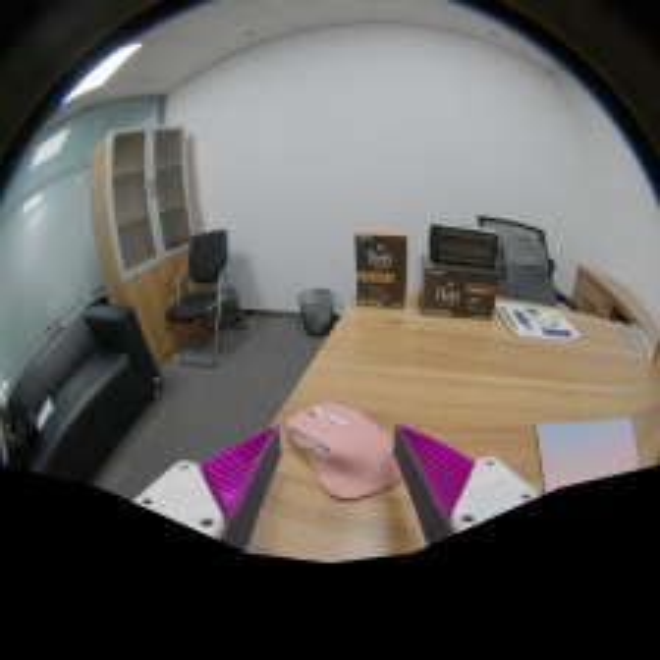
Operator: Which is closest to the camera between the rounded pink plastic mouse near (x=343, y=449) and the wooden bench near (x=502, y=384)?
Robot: rounded pink plastic mouse
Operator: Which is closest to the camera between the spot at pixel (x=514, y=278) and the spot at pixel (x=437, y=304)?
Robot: spot at pixel (x=437, y=304)
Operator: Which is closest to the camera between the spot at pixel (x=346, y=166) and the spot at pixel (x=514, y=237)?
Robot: spot at pixel (x=514, y=237)
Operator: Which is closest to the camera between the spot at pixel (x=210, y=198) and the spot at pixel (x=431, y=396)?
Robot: spot at pixel (x=431, y=396)
